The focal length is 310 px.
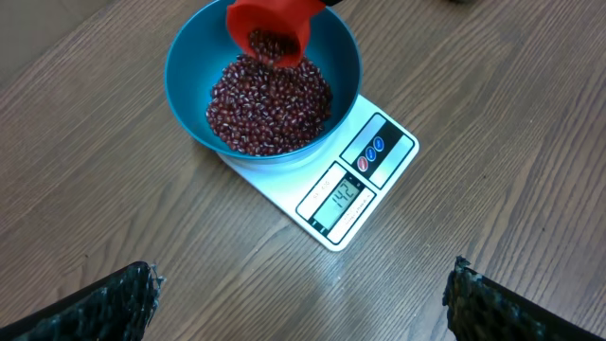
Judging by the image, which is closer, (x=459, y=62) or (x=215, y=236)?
(x=215, y=236)

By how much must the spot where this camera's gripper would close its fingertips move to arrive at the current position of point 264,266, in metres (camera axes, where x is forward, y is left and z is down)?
(0.214, 0.039, 0.062)

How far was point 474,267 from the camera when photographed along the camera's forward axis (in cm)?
30.8

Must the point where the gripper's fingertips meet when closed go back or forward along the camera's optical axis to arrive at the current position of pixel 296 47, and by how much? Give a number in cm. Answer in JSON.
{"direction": "forward", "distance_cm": 14.2}

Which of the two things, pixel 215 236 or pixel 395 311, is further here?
pixel 215 236

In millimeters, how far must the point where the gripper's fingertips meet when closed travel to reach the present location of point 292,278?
224

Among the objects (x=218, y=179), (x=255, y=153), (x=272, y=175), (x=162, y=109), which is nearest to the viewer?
(x=255, y=153)

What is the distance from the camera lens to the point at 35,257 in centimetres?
31.4

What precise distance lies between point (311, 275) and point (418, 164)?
167 mm

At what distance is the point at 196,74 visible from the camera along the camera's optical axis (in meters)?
0.296

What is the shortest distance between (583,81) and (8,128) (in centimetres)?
68.7

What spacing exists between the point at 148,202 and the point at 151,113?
0.107 metres

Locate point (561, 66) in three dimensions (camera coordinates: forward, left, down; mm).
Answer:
(375, -317, -129)

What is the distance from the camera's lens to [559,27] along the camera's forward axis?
392mm

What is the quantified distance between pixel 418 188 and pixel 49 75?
0.462 metres

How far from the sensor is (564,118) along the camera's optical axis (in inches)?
13.98

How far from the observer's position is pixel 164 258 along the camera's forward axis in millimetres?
312

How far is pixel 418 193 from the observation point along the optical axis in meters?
0.331

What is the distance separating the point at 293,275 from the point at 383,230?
0.103m

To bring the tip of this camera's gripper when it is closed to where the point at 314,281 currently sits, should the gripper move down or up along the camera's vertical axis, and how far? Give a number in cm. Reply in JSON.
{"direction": "down", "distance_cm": 7.6}

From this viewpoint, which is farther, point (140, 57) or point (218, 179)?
point (140, 57)

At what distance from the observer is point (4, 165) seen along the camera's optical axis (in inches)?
13.50

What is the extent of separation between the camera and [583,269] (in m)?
0.307

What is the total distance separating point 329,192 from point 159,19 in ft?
1.057

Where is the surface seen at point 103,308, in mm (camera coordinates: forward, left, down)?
(73, 48, 33)

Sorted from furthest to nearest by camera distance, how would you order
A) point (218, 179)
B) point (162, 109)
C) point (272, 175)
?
1. point (162, 109)
2. point (218, 179)
3. point (272, 175)

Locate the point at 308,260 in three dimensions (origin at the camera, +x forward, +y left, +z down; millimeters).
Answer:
(311, -3, 90)
